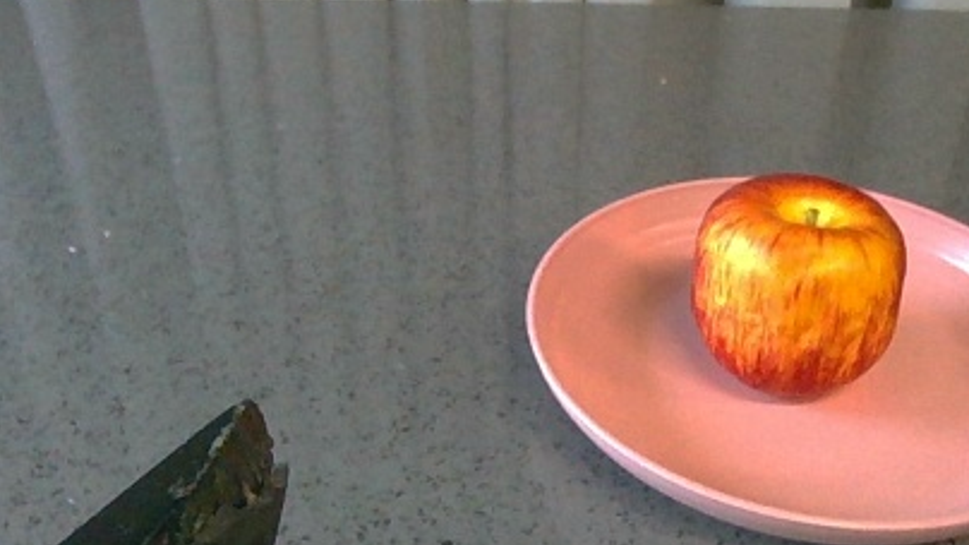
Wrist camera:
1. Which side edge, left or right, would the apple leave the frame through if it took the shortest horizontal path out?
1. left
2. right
2
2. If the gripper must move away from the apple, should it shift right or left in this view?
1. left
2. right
1
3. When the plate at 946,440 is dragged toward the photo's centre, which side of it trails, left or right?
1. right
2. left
1
